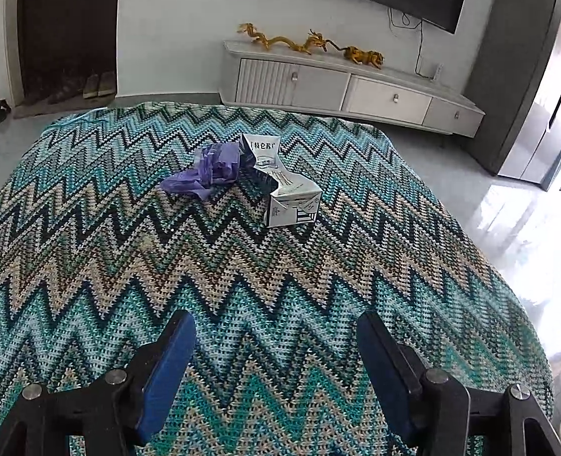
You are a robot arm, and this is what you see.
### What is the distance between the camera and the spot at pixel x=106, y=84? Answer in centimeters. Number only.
165.7

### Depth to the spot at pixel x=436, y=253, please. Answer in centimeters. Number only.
32.2

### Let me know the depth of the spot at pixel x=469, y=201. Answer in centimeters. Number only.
145.5

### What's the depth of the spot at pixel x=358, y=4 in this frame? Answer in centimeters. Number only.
140.1

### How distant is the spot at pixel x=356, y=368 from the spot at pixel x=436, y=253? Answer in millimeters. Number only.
186

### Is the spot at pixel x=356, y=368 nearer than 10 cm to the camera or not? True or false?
false

